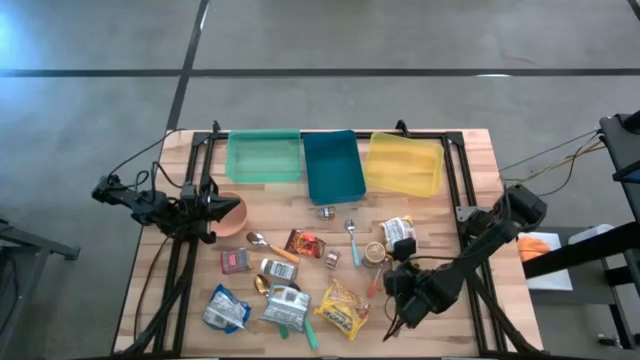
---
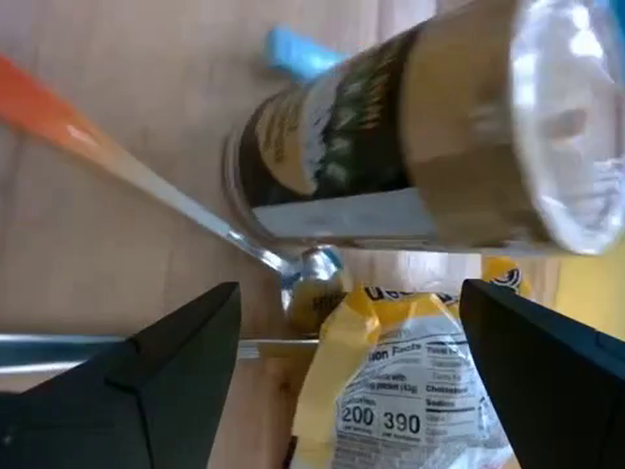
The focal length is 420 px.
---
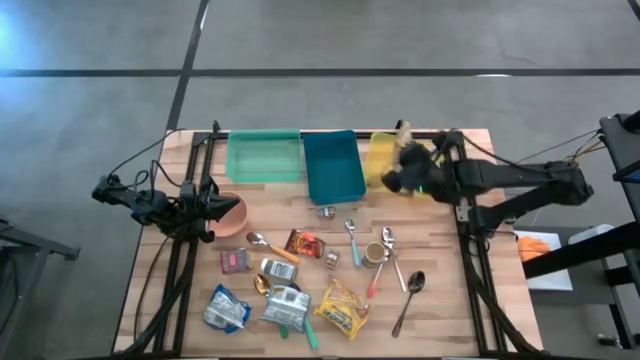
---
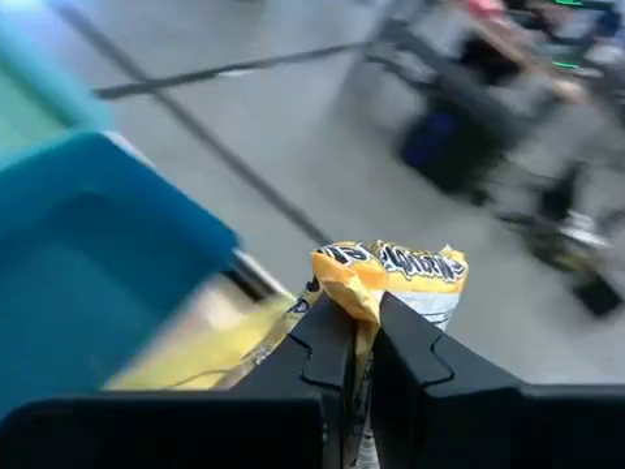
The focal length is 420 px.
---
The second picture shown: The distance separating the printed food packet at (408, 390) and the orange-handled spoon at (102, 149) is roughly 12.3 cm.
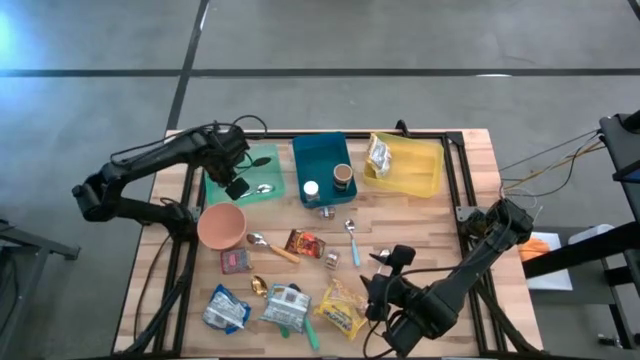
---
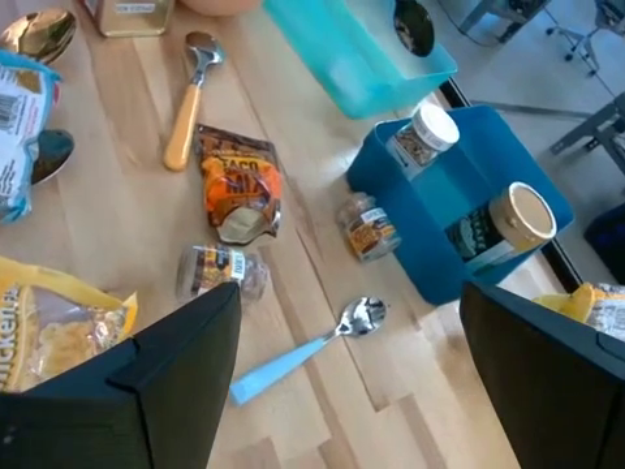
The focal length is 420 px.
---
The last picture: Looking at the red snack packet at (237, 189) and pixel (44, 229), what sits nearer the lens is pixel (44, 229).
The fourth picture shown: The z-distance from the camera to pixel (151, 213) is 44.1 cm.
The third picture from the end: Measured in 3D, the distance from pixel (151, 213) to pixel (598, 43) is 333.3 cm.
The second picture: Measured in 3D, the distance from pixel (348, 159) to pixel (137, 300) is 8.4 cm.
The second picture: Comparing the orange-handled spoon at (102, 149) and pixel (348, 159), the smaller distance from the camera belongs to pixel (348, 159).
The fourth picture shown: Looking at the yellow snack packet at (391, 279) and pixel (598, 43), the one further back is pixel (598, 43).
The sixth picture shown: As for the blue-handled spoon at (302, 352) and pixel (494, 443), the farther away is pixel (494, 443).
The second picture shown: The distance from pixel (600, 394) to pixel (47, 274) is 13.3 cm.
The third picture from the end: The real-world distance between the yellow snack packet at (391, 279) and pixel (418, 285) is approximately 1.1 cm.
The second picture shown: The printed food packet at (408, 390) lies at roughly 13.8 cm from the camera.
